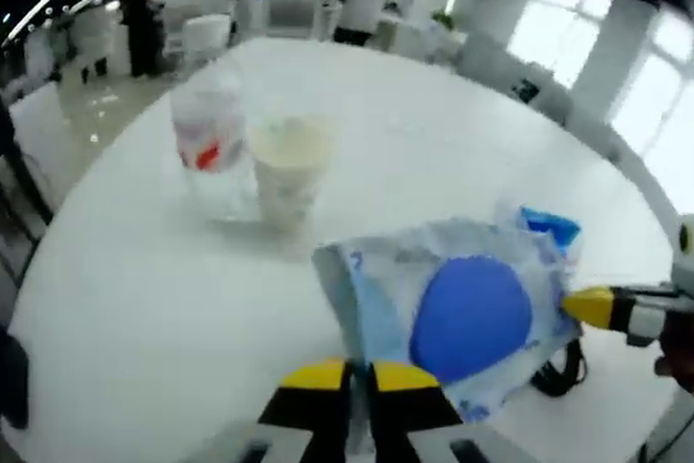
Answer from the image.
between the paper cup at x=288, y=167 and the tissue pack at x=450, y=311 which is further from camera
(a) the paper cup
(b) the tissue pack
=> (a) the paper cup
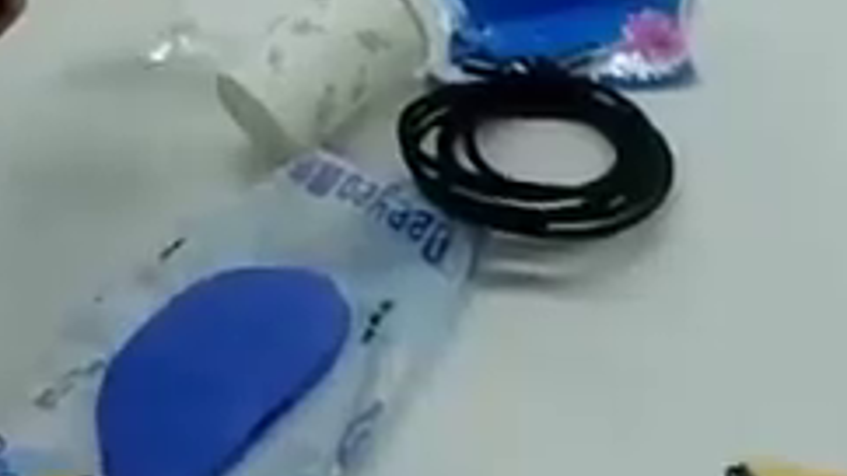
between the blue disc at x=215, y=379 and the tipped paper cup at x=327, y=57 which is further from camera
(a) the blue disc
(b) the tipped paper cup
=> (b) the tipped paper cup
